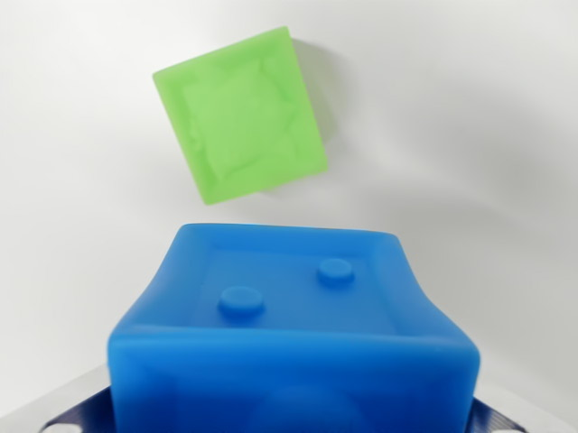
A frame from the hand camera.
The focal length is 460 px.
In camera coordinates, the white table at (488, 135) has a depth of 234 millimeters.
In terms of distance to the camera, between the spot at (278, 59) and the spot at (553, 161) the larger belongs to the spot at (553, 161).
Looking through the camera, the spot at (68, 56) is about 224 millimeters away.
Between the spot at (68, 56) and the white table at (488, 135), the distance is 212 millimeters.
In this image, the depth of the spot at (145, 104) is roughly 230 millimeters.
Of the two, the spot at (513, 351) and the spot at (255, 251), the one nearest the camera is the spot at (255, 251).
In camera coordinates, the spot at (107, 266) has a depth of 255 millimeters.
